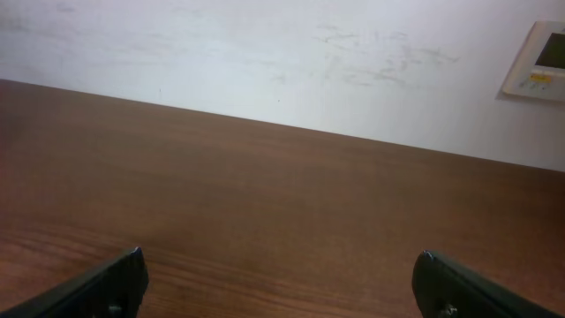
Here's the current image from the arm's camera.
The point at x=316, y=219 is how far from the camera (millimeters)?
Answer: 377 mm
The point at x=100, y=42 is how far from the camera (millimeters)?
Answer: 600 mm
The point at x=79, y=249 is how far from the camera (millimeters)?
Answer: 292 mm
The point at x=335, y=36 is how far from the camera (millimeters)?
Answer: 538 mm
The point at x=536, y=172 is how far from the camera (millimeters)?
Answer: 582 mm
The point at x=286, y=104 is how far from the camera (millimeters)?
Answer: 614 mm
